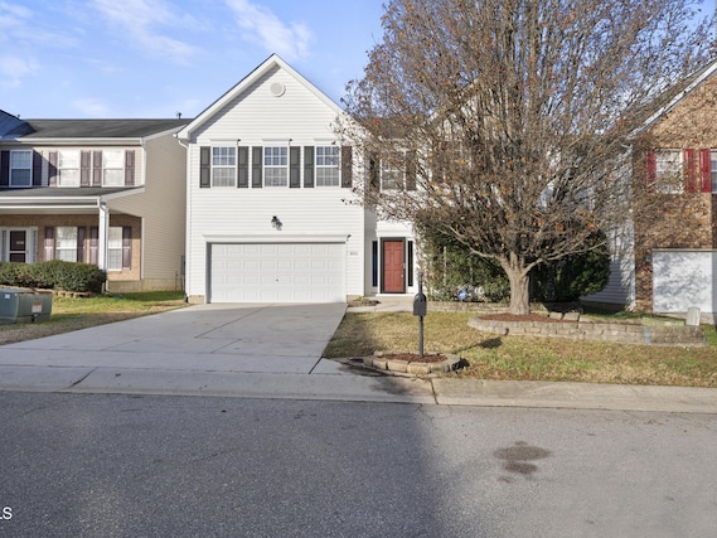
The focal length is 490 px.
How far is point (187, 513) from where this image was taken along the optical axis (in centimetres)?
310

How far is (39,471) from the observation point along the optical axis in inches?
146

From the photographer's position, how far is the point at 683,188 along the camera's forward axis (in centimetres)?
1031

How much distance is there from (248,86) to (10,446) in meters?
15.5

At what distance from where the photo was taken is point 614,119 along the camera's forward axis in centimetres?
918

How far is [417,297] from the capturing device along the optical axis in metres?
6.71

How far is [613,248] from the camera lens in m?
15.2

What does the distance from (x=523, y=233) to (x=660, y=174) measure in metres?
3.02

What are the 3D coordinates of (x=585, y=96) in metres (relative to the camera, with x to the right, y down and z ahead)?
(4.30, -3.27, 9.08)

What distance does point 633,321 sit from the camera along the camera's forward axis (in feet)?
33.9

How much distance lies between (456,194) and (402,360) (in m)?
4.43

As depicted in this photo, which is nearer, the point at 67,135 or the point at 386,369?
the point at 386,369

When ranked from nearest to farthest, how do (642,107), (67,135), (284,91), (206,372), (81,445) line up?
(81,445), (206,372), (642,107), (284,91), (67,135)

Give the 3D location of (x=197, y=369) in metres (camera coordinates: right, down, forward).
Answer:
(-2.30, 1.44, 7.04)

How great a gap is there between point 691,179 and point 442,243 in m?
6.33

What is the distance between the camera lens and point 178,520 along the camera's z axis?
9.86 feet

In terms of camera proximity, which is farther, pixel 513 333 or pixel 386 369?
pixel 513 333

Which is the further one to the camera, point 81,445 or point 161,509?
point 81,445

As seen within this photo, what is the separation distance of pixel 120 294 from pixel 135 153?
6.21 metres

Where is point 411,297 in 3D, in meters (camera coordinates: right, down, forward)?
(1.92, 1.04, 17.49)

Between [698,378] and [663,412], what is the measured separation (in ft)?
5.83

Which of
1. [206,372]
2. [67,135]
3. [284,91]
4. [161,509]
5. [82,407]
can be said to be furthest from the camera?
[67,135]

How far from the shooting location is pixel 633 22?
868 cm
